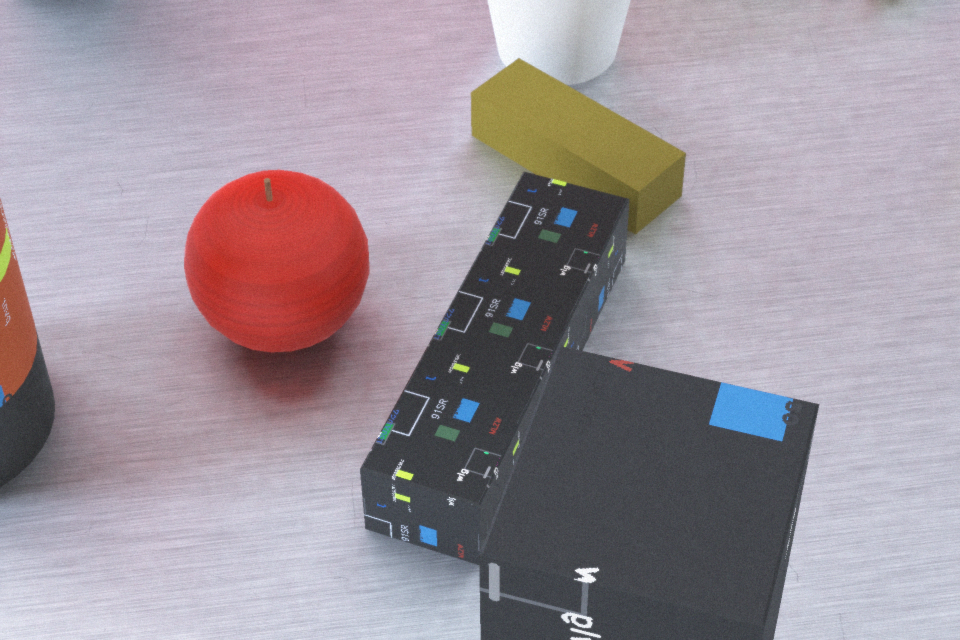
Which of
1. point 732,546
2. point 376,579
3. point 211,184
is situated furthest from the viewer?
point 211,184

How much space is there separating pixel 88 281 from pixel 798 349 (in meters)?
0.302

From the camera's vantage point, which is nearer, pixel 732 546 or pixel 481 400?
pixel 732 546

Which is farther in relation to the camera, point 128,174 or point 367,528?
point 128,174

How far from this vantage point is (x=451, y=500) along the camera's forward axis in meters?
0.672

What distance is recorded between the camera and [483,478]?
0.676 m

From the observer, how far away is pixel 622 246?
2.585 ft

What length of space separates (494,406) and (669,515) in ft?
0.832

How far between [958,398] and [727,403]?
0.306 m

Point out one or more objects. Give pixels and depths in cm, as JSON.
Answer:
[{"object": "box", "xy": [492, 365], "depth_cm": 71.2}]

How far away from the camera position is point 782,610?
0.682 meters

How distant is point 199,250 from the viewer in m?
0.732

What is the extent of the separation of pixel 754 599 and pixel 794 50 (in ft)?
1.682

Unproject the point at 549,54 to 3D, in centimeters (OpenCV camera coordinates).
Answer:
(3.2, -12.3, 86.4)

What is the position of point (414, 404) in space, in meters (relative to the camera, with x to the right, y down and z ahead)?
(-0.025, 0.032, 0.700)

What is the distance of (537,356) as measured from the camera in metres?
0.715

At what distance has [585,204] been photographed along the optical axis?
772 mm

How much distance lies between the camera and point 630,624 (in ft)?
1.455
